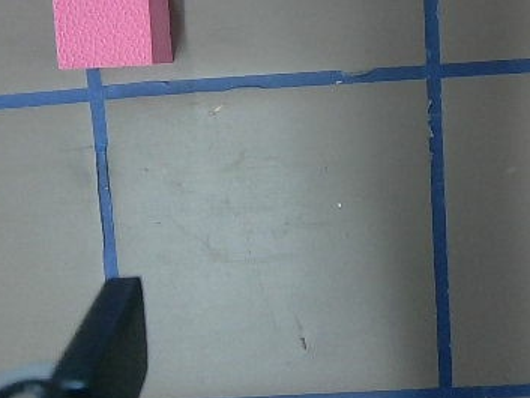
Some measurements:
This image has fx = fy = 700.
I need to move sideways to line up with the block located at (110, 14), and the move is 137 mm left.
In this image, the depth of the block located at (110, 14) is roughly 430 mm.
